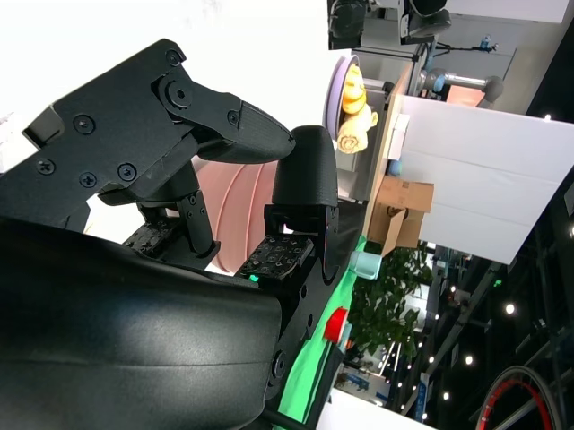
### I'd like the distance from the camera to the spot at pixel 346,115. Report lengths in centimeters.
76.4

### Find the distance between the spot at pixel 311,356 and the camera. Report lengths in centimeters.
90.7

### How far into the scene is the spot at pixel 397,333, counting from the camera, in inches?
146.5

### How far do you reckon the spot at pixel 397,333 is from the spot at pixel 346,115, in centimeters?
344.9

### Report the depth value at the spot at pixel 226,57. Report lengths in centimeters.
35.3

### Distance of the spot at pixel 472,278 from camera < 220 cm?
no

